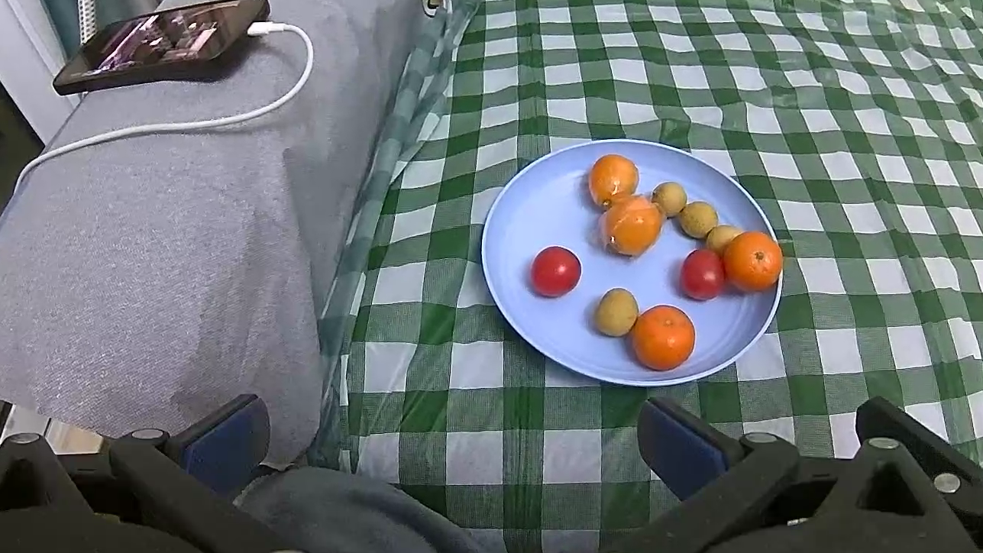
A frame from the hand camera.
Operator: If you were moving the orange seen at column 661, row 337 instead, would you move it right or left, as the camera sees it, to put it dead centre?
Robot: Left.
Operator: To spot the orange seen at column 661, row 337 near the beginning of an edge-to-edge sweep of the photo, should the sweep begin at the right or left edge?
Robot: Right.
